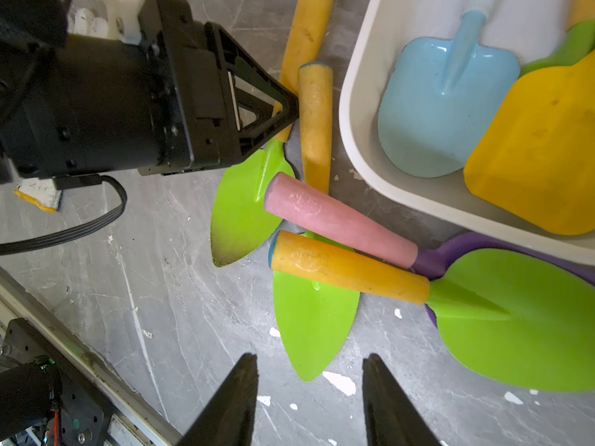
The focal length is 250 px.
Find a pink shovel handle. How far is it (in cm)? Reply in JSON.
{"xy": [299, 203], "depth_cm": 15.5}
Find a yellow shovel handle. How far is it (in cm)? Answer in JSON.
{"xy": [304, 257], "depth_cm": 15.6}
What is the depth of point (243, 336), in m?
0.223
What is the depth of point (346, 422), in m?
0.192
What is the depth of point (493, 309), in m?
0.159
